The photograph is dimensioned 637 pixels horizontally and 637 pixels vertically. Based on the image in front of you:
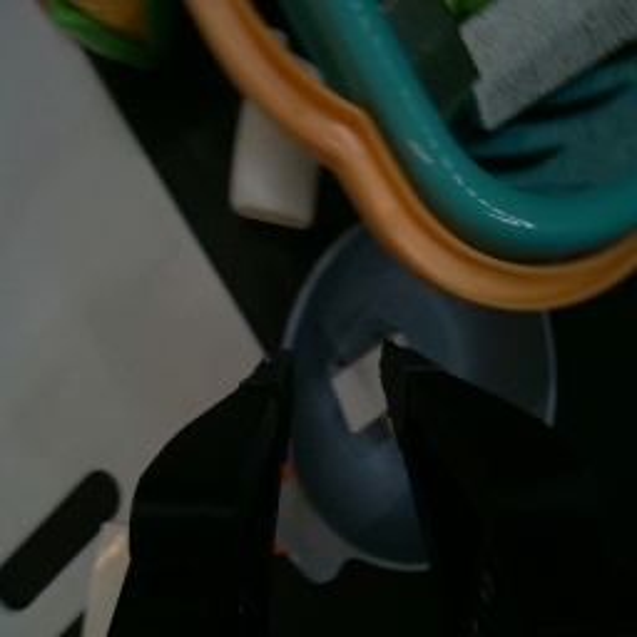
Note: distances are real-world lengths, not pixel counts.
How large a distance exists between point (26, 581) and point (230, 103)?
209mm

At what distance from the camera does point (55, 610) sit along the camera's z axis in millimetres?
198

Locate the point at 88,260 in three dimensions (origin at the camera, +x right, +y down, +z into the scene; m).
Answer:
(-0.119, -0.022, 0.199)

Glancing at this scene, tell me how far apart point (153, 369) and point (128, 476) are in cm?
4.3

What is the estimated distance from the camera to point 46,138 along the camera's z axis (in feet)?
0.629

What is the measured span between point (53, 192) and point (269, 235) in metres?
0.109

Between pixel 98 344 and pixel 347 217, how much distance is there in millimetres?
133

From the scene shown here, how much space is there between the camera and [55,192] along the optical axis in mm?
193

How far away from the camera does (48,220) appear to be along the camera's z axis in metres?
0.193

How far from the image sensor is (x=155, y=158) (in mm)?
193

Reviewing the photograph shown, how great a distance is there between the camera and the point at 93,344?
0.195m

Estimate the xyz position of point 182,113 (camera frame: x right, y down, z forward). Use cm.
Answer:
(-6.8, -7.5, 19.2)

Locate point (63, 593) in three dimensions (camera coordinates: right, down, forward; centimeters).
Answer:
(-13.2, 10.7, 19.8)

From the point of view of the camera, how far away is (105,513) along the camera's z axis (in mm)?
197

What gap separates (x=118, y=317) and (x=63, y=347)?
3.0 cm

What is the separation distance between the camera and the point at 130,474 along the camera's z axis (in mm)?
197

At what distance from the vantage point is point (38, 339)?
0.638 feet
